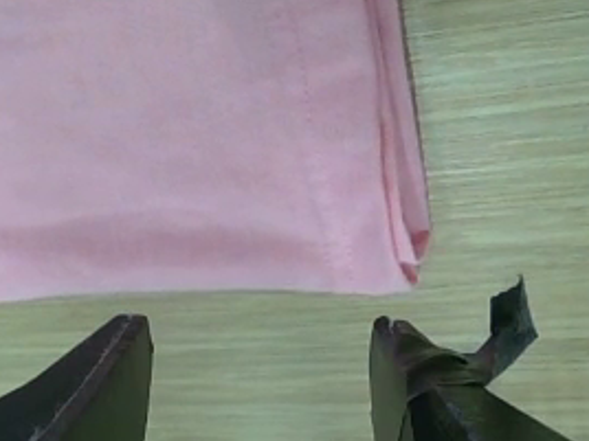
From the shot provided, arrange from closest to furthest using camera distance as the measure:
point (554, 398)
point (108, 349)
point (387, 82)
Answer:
point (108, 349) < point (387, 82) < point (554, 398)

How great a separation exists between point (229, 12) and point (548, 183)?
86 mm

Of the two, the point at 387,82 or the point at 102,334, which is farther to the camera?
the point at 387,82

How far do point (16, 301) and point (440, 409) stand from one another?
0.658 ft

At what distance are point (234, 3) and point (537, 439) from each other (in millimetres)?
130

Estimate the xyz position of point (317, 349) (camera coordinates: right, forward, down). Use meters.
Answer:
(0.007, 0.256, 0.039)

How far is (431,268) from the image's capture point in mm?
231

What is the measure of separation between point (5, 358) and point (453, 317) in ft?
0.495

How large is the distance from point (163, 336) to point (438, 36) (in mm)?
129

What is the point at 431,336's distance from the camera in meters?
0.244

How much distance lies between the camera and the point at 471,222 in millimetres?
219

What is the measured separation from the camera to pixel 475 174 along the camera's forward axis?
0.211m

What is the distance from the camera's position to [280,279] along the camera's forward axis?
0.780ft

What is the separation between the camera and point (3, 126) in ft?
0.749

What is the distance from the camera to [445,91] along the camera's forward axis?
0.200 metres

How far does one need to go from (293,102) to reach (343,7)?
27mm

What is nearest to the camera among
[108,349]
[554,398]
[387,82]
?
[108,349]

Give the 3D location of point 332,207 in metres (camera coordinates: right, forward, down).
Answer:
(0.010, 0.218, -0.003)

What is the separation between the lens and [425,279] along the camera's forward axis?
23.3 centimetres

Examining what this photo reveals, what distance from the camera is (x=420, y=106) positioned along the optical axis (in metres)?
0.203

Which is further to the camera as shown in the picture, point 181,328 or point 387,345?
point 181,328

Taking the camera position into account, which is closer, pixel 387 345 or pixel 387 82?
pixel 387 345

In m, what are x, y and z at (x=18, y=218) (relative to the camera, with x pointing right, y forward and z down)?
(-0.079, 0.245, -0.001)
